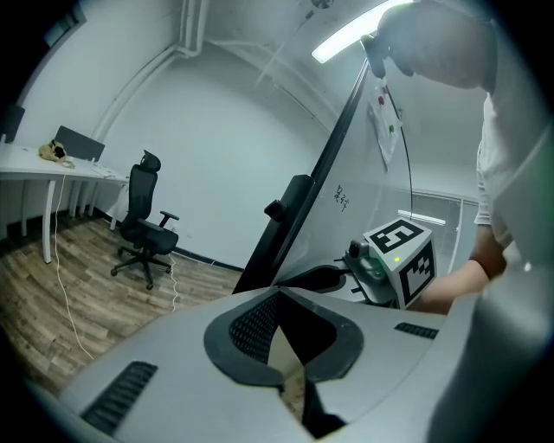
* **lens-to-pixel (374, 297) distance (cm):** 10
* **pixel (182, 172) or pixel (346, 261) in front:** pixel (346, 261)
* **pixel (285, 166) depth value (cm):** 227
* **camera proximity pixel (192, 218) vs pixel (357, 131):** pixel (357, 131)
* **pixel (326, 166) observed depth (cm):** 18
